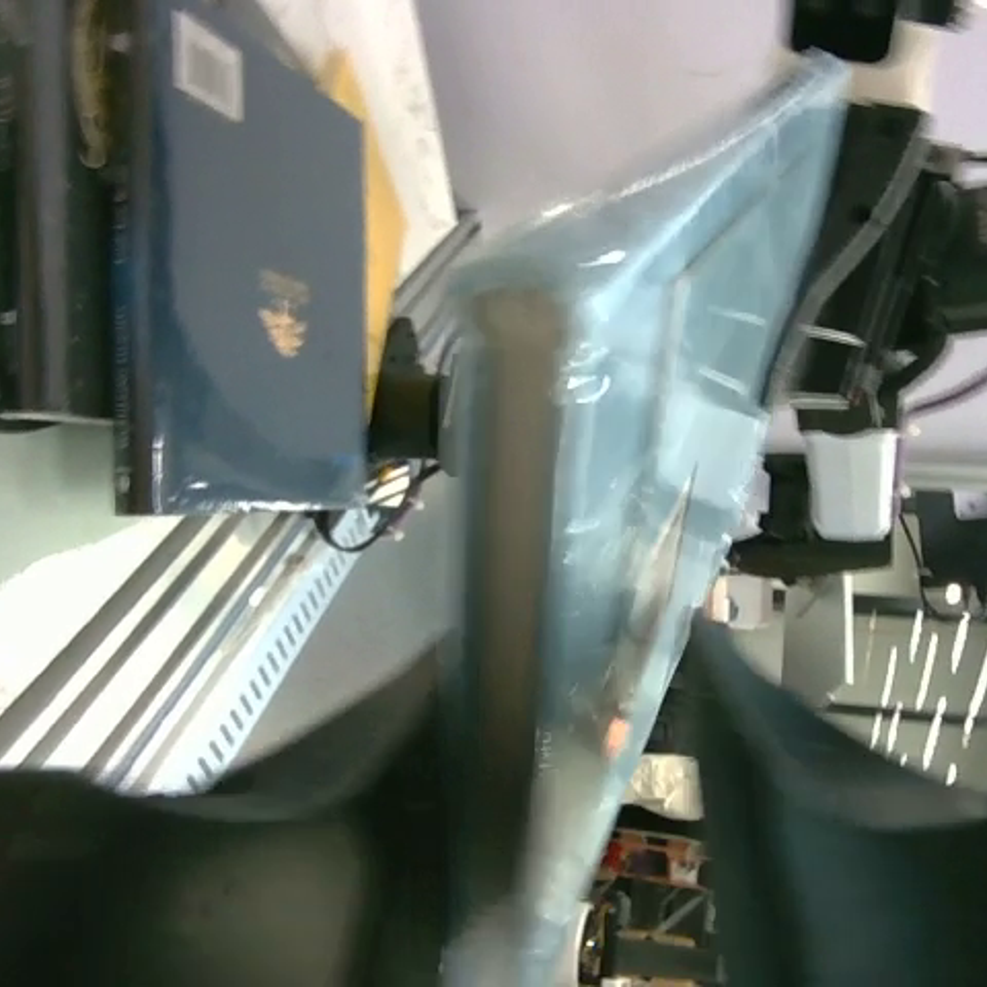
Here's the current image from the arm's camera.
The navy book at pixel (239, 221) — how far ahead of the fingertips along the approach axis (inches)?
Roughly 9.3 inches ahead of the tips.
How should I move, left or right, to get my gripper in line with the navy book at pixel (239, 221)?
Left, that's it.
